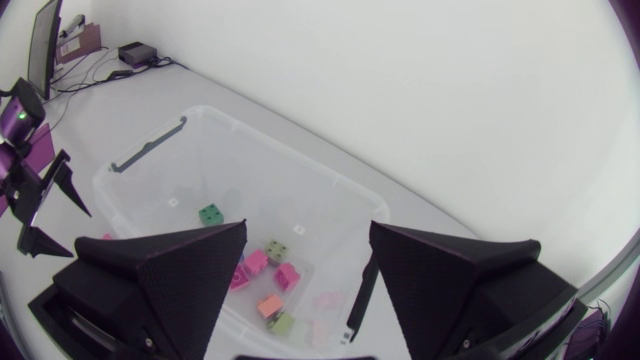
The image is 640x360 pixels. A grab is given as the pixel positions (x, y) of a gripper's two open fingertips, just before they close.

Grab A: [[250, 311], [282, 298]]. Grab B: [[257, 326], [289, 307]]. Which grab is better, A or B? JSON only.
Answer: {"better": "A", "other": "blocked"}

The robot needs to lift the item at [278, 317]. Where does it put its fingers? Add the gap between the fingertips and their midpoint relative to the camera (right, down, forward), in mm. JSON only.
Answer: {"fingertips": [[250, 315], [283, 298]], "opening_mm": 55, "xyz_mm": [-61, 195, 274]}

